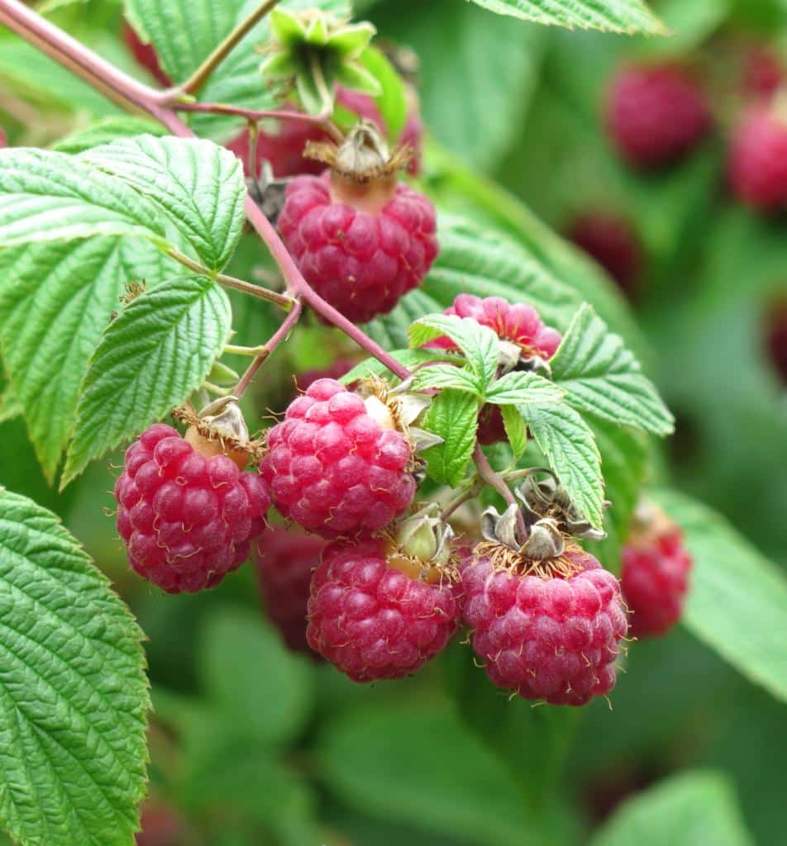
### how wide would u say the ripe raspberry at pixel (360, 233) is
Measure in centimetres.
2.0 centimetres

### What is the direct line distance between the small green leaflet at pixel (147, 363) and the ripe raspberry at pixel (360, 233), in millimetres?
38 millimetres

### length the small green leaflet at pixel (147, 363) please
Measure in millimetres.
31 millimetres

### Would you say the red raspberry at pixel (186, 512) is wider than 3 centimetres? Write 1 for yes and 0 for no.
0

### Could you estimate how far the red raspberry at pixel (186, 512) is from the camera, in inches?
8.7 inches

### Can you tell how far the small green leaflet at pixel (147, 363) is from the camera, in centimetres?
22.5 centimetres

